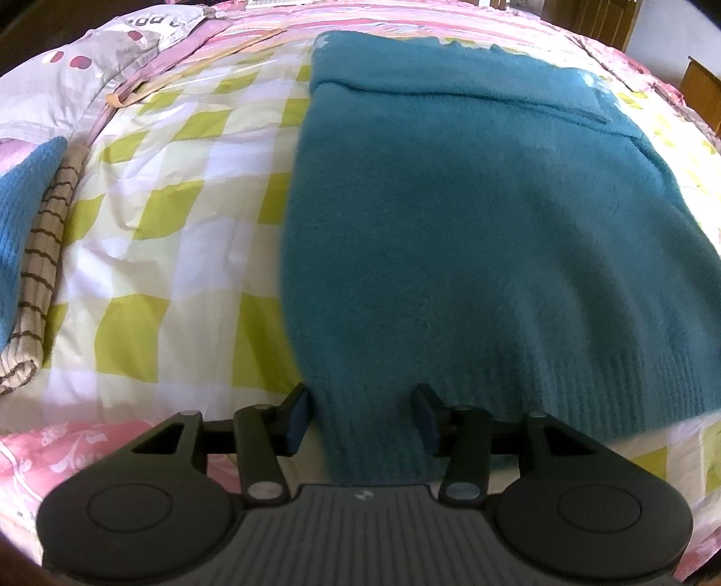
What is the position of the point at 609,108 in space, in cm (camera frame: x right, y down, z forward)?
(31.7, -26.1, 28.1)

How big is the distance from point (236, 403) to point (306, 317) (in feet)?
0.19

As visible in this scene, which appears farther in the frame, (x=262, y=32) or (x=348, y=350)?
(x=262, y=32)

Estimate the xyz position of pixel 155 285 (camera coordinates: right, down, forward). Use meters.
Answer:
(-0.133, -0.017, 0.187)

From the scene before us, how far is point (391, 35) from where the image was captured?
17.49 inches

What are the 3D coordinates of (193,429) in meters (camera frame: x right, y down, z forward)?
(-0.047, 0.033, 0.081)

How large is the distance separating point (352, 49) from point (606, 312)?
0.35m

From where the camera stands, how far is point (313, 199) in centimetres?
19.6

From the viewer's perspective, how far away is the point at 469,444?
7.8 cm

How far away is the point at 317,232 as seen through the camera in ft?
0.60

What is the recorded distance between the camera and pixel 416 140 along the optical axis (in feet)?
0.75

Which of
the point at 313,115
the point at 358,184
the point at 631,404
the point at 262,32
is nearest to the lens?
the point at 631,404

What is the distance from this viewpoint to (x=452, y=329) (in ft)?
0.52

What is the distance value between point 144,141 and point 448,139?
12.09 inches

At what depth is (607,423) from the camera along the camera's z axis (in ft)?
0.46

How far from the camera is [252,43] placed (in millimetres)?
469

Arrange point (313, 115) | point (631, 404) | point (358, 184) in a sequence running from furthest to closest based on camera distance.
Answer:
1. point (313, 115)
2. point (358, 184)
3. point (631, 404)

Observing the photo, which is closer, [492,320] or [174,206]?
[492,320]

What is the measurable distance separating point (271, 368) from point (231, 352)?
24 mm

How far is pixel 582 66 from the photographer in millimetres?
466

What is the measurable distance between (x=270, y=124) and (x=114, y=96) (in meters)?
0.28

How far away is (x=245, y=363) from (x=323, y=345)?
4.5cm

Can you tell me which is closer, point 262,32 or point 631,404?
point 631,404
